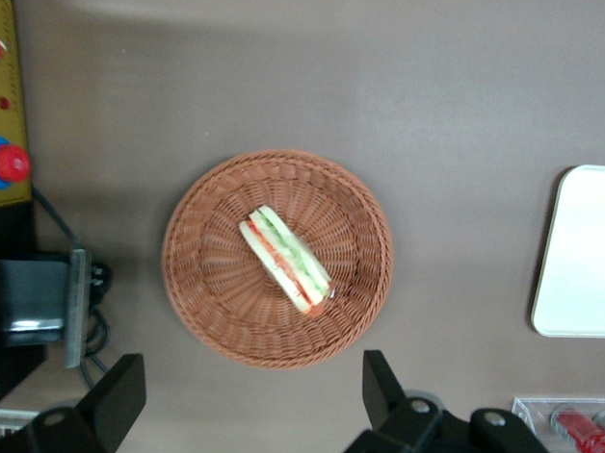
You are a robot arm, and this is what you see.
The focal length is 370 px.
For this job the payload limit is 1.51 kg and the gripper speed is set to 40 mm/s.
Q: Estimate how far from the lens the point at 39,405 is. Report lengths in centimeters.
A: 54.9 centimetres
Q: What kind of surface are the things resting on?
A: They are resting on a smooth, plain grey surface.
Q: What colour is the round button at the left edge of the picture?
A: The round button is red.
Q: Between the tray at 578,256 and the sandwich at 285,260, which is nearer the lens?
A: The sandwich
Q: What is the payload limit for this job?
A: 1.51 kg
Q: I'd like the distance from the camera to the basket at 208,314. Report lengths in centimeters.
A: 50.9 centimetres
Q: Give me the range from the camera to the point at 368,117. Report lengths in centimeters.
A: 50.0 centimetres
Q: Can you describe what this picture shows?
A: A view from above shows a sandwich in a round wicker basket on a grey surface, with black gripper parts at the bottom, a white rectangular item on the right and some equipment with a red button on the left.
